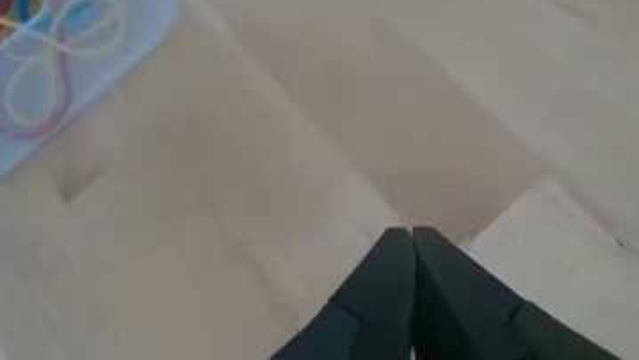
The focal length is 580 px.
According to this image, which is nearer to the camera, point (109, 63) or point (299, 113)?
point (299, 113)

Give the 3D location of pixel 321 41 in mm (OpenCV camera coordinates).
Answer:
(1, -53, 223)

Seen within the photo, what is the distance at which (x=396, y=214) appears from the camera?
0.194m

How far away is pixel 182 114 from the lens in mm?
231

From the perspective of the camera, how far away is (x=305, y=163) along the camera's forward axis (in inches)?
8.26

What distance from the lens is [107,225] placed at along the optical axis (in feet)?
0.740

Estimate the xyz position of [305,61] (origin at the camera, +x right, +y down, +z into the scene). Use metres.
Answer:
(-0.005, -0.045, 0.222)

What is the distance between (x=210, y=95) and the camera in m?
0.230

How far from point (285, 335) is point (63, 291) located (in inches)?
3.53

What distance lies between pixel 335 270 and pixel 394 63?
0.255ft

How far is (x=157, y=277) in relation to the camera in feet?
0.698

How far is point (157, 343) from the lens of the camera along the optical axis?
0.205m

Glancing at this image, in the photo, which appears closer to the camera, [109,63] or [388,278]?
[388,278]

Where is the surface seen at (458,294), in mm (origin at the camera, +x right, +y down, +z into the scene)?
(19, 15, 77)

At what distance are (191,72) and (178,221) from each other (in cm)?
6.1

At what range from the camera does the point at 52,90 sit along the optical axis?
25.2 cm

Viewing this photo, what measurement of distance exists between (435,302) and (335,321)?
1.8 centimetres

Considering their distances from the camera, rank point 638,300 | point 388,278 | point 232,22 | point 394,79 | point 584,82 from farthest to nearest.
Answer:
1. point 232,22
2. point 394,79
3. point 584,82
4. point 638,300
5. point 388,278

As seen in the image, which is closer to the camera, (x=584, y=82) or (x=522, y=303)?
(x=522, y=303)

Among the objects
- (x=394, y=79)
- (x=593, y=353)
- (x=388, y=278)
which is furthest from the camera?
(x=394, y=79)

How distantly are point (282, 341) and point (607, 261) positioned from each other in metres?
0.106

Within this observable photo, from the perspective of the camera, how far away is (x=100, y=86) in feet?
0.806
